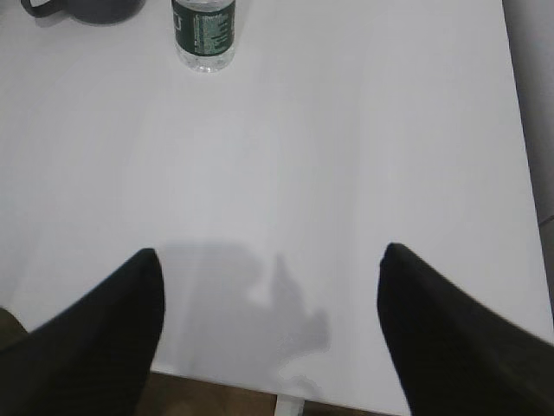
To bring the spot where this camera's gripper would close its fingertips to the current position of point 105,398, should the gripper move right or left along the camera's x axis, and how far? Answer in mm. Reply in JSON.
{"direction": "left", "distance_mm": 32}

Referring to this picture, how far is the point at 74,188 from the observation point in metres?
0.34

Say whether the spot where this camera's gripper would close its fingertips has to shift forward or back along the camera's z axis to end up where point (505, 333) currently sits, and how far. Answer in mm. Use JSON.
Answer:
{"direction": "back", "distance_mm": 44}

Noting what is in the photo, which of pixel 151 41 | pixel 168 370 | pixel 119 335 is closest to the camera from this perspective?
pixel 119 335

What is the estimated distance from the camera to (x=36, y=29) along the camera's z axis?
39.7 cm

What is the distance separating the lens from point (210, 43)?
375mm

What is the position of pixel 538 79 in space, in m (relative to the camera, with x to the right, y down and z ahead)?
(0.279, -0.121, 0.460)

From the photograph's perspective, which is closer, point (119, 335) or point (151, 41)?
point (119, 335)

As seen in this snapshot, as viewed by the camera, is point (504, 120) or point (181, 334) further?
point (504, 120)

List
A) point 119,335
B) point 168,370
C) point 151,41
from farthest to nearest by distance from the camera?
point 151,41
point 168,370
point 119,335

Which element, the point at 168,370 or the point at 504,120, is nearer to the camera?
the point at 168,370

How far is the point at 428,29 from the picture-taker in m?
0.44

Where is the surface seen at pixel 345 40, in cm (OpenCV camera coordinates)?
(6.7, -15.2, 42.8)

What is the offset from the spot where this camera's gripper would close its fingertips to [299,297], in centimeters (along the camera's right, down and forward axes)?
(1.7, 5.5, 20.5)

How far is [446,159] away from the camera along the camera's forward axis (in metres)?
0.39

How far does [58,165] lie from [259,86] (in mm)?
185

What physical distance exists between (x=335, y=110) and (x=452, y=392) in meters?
0.34

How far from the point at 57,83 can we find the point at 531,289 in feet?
1.43

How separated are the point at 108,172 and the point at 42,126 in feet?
0.24

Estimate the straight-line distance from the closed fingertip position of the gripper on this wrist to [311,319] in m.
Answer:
0.21

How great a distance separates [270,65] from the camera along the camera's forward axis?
0.41m

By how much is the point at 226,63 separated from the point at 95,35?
124 millimetres

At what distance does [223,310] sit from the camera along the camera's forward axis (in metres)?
0.32

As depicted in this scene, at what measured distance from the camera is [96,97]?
0.38 m

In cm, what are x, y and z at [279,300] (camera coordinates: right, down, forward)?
(0.0, 8.2, 32.4)

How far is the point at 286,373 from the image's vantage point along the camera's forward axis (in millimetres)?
305

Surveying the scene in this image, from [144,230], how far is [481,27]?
1.304ft
